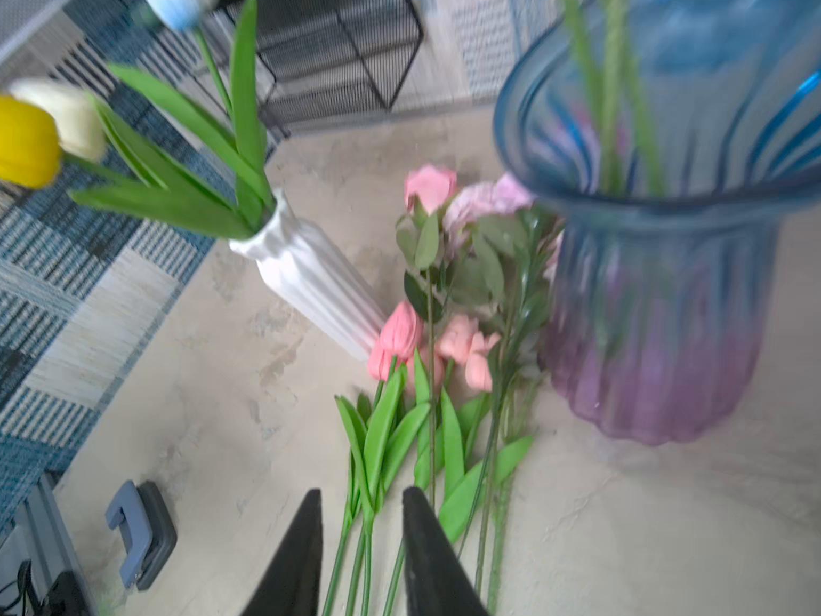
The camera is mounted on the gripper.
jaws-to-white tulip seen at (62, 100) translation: left 16.0 centimetres, then up 9.5 centimetres, then forward 14.9 centimetres
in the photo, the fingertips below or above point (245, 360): below
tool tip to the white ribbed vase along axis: 19.3 centimetres
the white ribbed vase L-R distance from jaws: left 4.5 centimetres
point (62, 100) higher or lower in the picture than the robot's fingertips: higher
